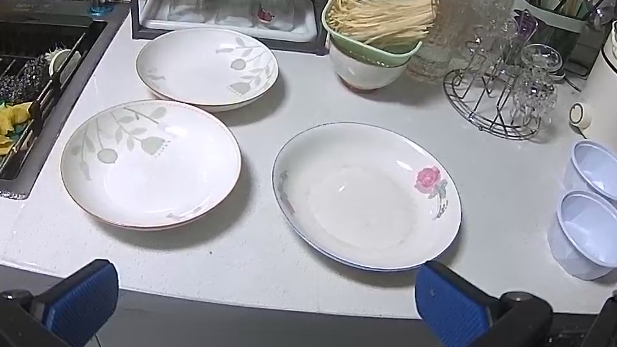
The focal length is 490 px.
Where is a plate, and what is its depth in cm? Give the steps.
Pixel: (367, 197)
Edges: (279, 153), (452, 240)
Size in pixels = √((452 - 279)² + (240 - 153)²) = 194 px
Real size ≈ 20.2 cm
Distance = focal length × real size / size in pixels = 490 × 20.2 / 194 = 51.0 cm
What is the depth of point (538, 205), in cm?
55.6
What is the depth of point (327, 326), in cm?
42.8
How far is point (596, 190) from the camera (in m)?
0.526
